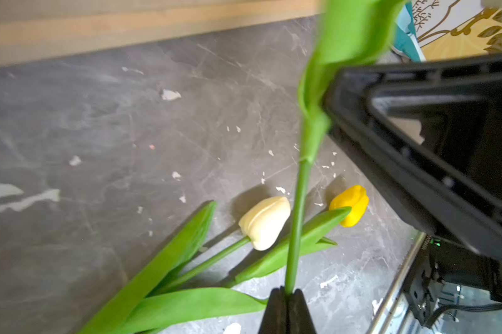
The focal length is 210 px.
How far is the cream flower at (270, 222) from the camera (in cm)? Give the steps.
Physical size ~ 2.9 cm
Edges: (255, 204), (279, 234)
Size in the image = sqrt((279 - 255)**2 + (234 - 204)**2) = 38 px
Depth = focal length * physical size / size in the image = 210 * 2.9 / 38 = 16.0 cm
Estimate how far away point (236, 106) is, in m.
0.19
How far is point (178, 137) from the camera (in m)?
0.16
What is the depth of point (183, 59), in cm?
17.0
